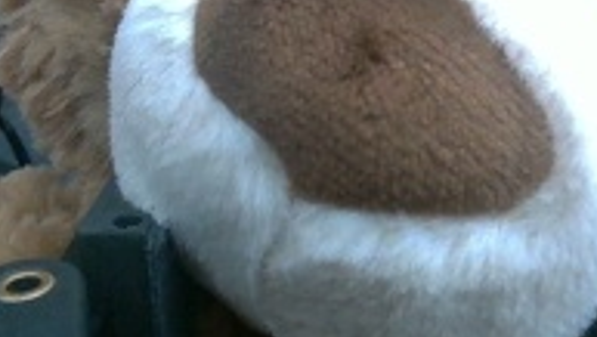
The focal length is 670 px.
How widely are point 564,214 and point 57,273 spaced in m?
0.05

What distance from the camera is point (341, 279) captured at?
72 mm

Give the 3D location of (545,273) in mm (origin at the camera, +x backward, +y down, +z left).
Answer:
(-71, 11, -26)

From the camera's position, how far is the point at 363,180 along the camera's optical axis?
70mm

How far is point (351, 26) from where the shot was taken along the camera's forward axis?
2.86 inches

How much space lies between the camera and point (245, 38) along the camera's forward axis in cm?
7.4

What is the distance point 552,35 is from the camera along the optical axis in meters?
0.07

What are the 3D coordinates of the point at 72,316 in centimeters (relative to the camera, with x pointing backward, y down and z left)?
(-6.6, 1.5, 2.2)

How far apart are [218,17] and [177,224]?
25mm

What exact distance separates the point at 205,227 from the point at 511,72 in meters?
0.04

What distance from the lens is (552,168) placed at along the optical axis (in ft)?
0.23

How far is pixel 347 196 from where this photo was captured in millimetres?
71

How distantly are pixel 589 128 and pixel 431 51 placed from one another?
0.059 feet

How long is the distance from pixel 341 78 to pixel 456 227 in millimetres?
20

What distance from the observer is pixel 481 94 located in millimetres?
70

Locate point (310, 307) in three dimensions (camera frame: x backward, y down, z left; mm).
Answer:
(-74, 15, -1)

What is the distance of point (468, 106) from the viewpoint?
6.9 centimetres
